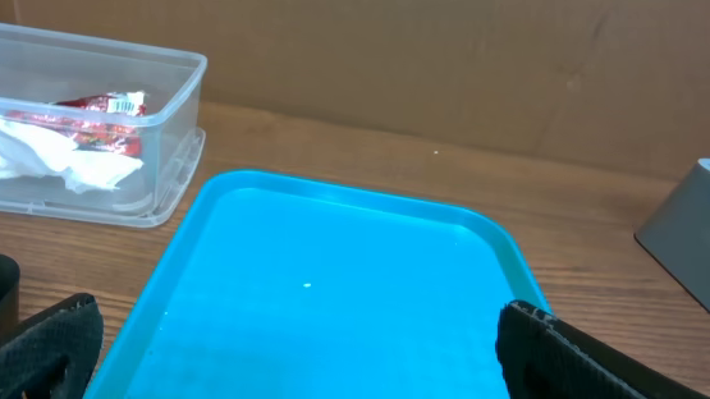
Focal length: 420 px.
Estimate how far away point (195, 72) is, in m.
0.399
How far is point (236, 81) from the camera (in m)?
0.595
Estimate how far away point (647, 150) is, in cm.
60.0
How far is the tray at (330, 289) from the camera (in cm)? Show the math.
Physical size ≈ 30.9 cm
Opposite edges: (147, 285), (536, 285)
Apparent size = 536 − 147 = 389 px
Depth = focal length × physical size / apparent size = 420 × 30.9 / 389 = 33.4 cm
